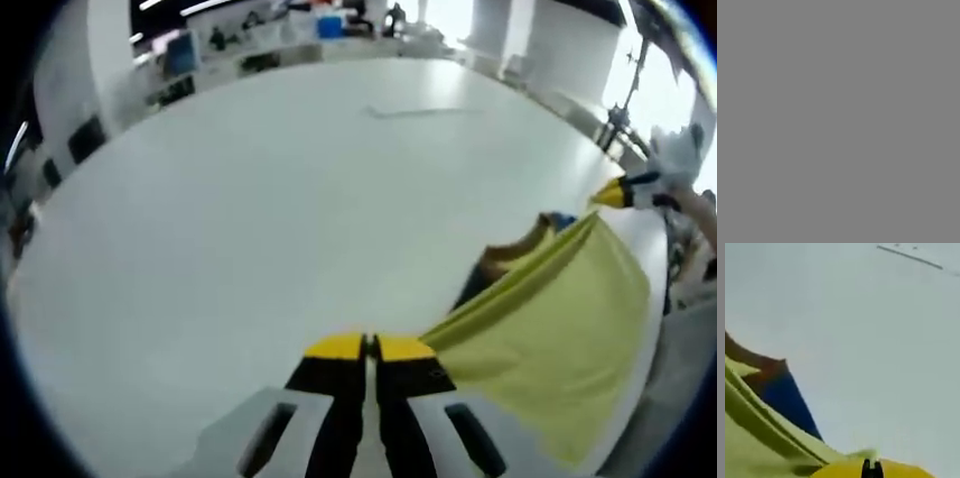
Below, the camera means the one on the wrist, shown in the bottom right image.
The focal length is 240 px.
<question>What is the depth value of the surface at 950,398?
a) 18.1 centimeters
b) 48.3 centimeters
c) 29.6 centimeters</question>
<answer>a</answer>
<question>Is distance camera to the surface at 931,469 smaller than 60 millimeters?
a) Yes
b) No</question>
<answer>b</answer>
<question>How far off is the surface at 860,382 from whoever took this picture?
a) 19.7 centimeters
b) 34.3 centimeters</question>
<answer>a</answer>
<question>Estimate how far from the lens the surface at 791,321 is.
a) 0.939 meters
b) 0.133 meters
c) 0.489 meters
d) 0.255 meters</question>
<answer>d</answer>
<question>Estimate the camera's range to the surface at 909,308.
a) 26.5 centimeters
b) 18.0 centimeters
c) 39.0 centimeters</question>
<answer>a</answer>
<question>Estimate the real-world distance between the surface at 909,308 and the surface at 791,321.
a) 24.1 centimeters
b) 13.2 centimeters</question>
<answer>b</answer>
